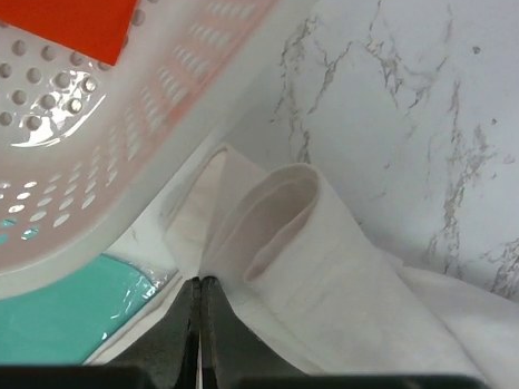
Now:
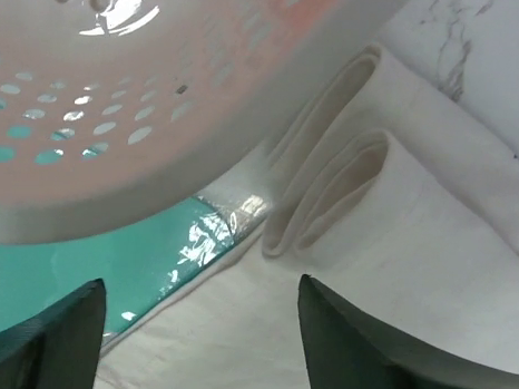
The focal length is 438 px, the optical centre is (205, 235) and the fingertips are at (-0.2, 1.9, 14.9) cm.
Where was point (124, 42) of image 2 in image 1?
[52, 151]
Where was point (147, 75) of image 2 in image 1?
[70, 174]
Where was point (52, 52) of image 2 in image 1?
out of view
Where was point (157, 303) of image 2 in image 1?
[96, 348]
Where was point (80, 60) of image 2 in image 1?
[20, 165]
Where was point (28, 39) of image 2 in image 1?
out of view
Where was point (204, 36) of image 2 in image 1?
[108, 146]
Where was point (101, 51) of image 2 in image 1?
[36, 158]
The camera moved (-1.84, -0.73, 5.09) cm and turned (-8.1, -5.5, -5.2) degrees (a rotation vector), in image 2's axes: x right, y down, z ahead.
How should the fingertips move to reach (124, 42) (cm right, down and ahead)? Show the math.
Same point in image 1: (52, 151)
Lens distortion: small
Corrected for the turn = (52, 151) rotated by (8.1, 5.5, 5.2) degrees = (104, 76)
Parallax in y = 76 - 42 = 34 px
Pixels from centre = 76 - 235 = -159 px
Depth = (focal length * move down - pixels from centre * move ahead) / parallax = (438 * (-0.73) - (-159) * 5.09) / 34 = (-319.74 - (-809.31)) / 34 = 489.57 / 34 = 14.4 cm
Right of the camera = (x - centre x) * depth / focal length = (124 - 205) * 14.4 / 438 = -2.7 cm
Down from the camera = (y - centre y) * depth / focal length = (42 - 235) * 14.4 / 438 = -6.3 cm
Offset = (right, down, depth) - fingertips = (-2.7, -6.3, 14.4) - (-0.2, 1.9, 14.9) = (-2.5, -8.2, -0.5) cm
Between the fingers? no
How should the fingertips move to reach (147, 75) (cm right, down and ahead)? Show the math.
Same point in image 1: (70, 174)
Lens distortion: small
Corrected for the turn = (70, 174) rotated by (8.1, 5.5, 5.2) degrees = (120, 101)
Parallax in x = 120 - 147 = -27 px
Pixels from centre = 120 - 205 = -85 px
Depth = (focal length * move right - pixels from centre * move ahead) / parallax = (438 * (-1.84) - (-85) * 5.09) / (-27) = (-805.92 - (-432.65)) / (-27) = -373.27 / (-27) = 13.8 cm
Right of the camera = (x - centre x) * depth / focal length = (147 - 205) * 13.8 / 438 = -1.8 cm
Down from the camera = (y - centre y) * depth / focal length = (75 - 235) * 13.8 / 438 = -5.0 cm
Offset = (right, down, depth) - fingertips = (-1.8, -5.0, 13.8) - (-0.2, 1.9, 14.9) = (-1.6, -6.9, -1.1) cm
Between the fingers? no
